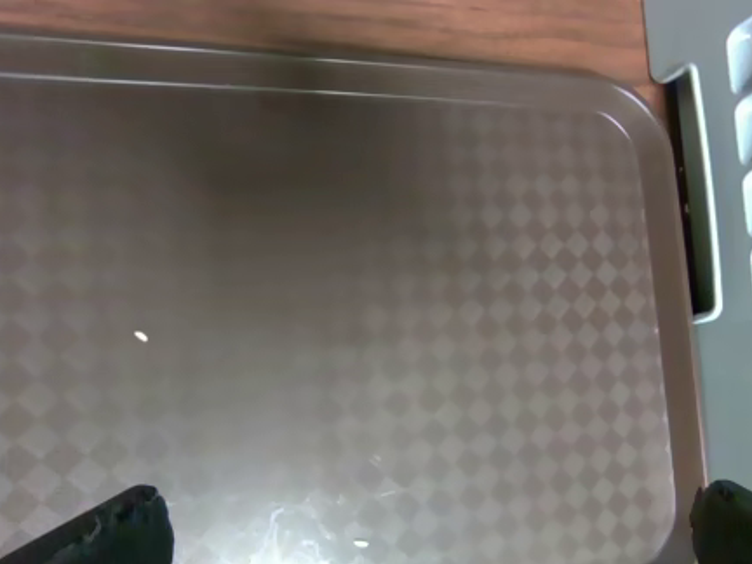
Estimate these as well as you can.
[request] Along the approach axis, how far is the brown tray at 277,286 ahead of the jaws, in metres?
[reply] 0.182 m
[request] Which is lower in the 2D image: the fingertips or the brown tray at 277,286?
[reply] the fingertips
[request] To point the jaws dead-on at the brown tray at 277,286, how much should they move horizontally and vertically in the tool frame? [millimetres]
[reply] left 73 mm; down 37 mm
